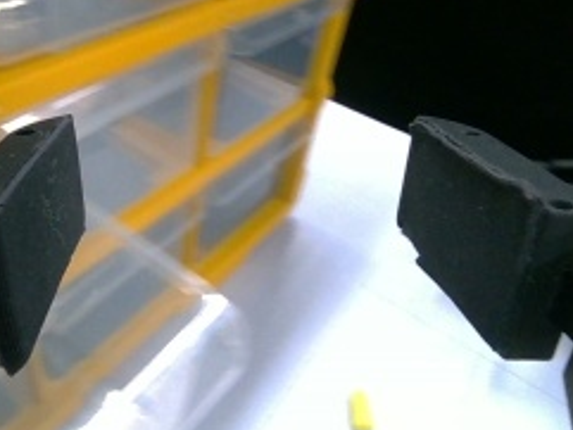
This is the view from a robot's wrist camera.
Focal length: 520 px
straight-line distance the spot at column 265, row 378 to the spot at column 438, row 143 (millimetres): 262
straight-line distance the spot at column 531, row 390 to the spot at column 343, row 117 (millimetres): 343
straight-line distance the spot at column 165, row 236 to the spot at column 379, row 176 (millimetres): 307
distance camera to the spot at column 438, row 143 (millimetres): 103
